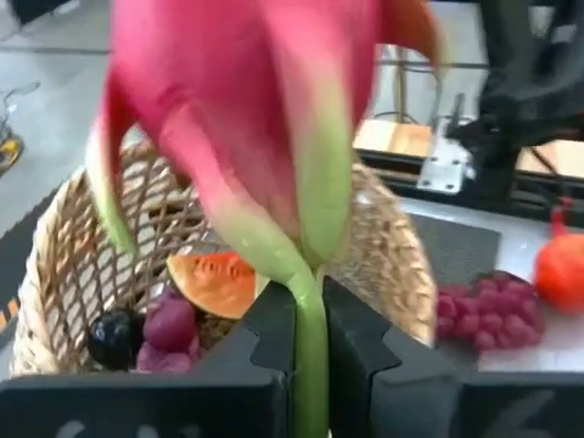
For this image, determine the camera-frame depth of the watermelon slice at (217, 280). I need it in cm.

36.2 cm

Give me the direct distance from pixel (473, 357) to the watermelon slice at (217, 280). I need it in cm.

25.7 cm

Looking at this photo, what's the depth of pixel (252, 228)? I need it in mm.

90 mm

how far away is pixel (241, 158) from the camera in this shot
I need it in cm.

9.6 cm

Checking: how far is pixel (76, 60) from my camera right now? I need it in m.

3.475 m

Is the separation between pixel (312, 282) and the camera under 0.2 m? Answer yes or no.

Yes

